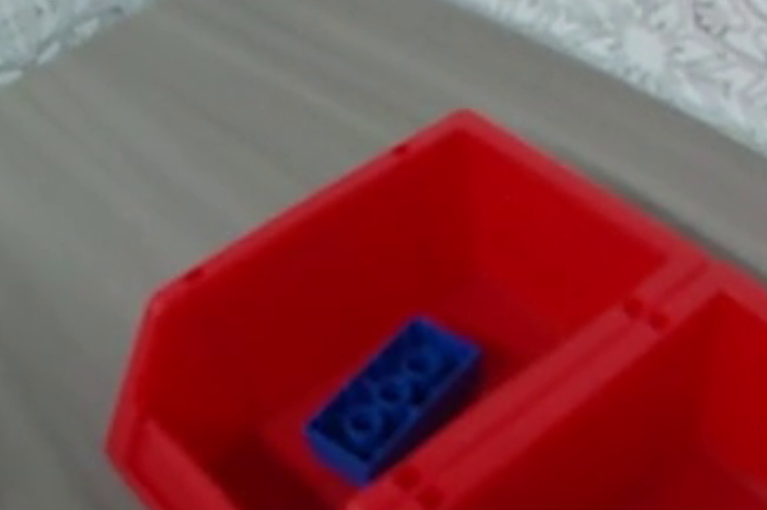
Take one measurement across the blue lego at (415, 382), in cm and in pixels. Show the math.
Real size ≈ 6.8 cm
Edge pixels: (332, 466), (461, 337)
Apparent size = √((461 − 332)² + (466 − 337)²) = 182 px
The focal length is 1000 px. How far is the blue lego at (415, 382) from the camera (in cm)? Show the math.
Depth = focal length × real size / apparent size = 1000 × 6.8 / 182 = 37.4 cm
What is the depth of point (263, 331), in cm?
35.2
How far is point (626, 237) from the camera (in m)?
0.318
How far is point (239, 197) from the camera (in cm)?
47.3
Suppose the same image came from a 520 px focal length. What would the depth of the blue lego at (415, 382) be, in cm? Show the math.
Depth = focal length × real size / apparent size = 520 × 6.8 / 182 = 19.4 cm
